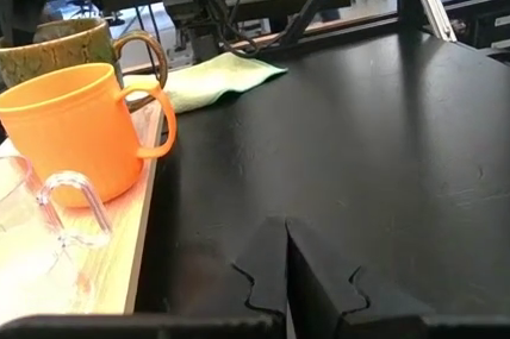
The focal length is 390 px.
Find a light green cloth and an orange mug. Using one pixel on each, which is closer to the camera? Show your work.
Light green cloth: at (200, 82), depth ≈ 55.6 cm
Orange mug: at (62, 113), depth ≈ 24.3 cm
Compare the depths: 24.3 < 55.6
Closer: orange mug
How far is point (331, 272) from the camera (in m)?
0.07
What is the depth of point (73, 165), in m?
0.26
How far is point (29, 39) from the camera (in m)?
0.35
